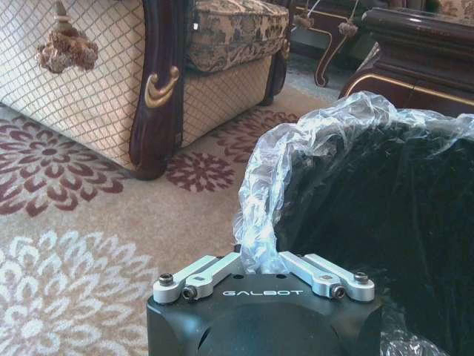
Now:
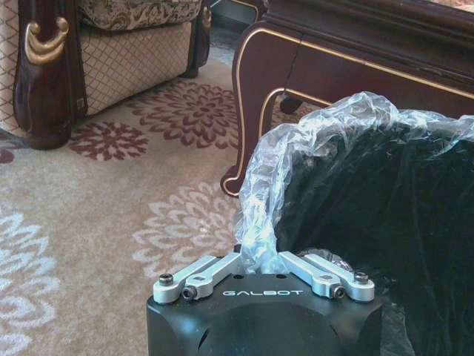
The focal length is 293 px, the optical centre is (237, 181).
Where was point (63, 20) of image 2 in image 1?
[175, 68]
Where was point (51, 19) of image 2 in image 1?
[166, 69]
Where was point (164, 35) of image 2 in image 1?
[248, 70]
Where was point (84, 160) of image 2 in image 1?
[179, 191]
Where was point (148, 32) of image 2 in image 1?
[236, 68]
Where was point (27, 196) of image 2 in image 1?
[136, 226]
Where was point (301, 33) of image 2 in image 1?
[416, 79]
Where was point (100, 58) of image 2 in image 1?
[197, 96]
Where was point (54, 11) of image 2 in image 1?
[169, 61]
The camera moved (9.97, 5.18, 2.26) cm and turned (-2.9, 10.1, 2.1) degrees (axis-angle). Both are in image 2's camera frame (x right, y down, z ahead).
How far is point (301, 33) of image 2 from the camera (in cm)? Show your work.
Match in image 1: (416, 79)
Lens distortion: small
Corrected for the turn = (416, 79) rotated by (2.9, -10.1, -2.1) degrees = (350, 66)
Disparity in x = 350 − 301 = 49 px
Pixels from centre = 350 − 237 = 113 px
Depth = (focal length × move right − pixels from centre × move ahead) / disparity = (293 × 9.97 − 113 × 2.26) / 49 = (2921.21 − 255.38) / 49 = 2665.83 / 49 = 54.4 cm
